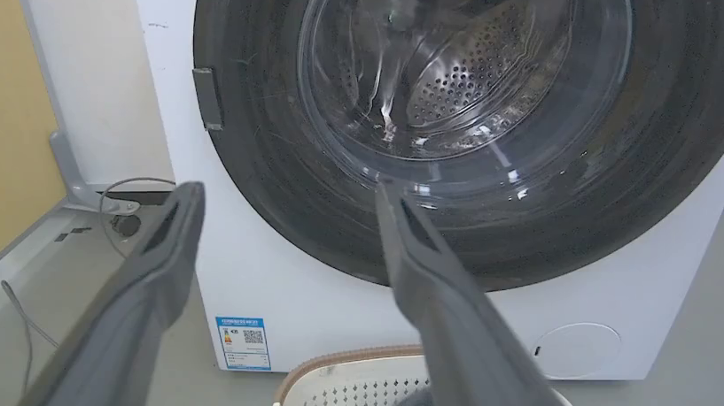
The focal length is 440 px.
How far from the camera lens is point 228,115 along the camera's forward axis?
1.348 feet

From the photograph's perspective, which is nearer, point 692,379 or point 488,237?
point 488,237

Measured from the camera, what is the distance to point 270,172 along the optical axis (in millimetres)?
447

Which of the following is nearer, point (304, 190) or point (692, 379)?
point (304, 190)

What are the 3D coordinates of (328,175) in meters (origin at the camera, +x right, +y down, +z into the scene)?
(-0.038, -0.030, 0.474)

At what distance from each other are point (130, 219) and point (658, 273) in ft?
3.413

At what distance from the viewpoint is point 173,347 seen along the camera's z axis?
0.738 metres

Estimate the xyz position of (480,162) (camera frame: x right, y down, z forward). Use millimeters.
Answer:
(135, -48, 521)

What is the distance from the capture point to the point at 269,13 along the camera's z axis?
377 millimetres

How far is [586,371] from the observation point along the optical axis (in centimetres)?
65.8

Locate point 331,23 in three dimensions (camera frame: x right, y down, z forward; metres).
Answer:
(-0.031, -0.183, 0.428)

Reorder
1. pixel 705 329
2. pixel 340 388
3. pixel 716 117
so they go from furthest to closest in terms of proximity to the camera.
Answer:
pixel 705 329 → pixel 340 388 → pixel 716 117

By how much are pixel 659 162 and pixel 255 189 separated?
39.0 centimetres

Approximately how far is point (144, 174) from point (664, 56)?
1095mm

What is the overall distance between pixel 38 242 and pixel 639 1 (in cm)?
120.7

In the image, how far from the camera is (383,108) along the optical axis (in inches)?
19.77

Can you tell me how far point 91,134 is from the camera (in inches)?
40.25

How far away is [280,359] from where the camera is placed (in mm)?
647

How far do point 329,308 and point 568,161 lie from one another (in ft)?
1.106

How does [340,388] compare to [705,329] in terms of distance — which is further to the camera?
[705,329]

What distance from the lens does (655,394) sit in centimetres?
68.5

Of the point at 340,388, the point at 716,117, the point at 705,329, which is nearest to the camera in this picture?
the point at 716,117

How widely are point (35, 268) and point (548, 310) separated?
41.17 inches
